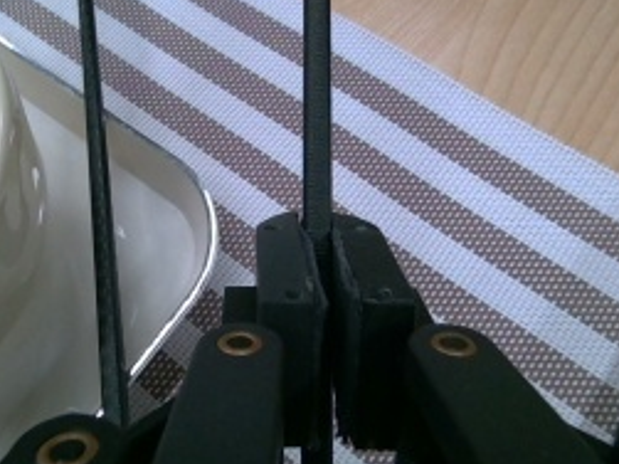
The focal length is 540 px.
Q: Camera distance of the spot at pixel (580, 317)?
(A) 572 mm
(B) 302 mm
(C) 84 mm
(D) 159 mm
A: (D) 159 mm
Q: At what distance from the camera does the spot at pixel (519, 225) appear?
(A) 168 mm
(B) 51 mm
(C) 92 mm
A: (A) 168 mm
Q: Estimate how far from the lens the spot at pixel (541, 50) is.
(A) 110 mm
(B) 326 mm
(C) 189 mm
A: (C) 189 mm
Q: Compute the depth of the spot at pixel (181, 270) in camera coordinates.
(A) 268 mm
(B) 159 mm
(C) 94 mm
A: (B) 159 mm
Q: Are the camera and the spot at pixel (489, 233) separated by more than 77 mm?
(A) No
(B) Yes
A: (B) Yes
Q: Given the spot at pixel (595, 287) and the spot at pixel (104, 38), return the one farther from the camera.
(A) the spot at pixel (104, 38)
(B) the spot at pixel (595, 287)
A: (A) the spot at pixel (104, 38)
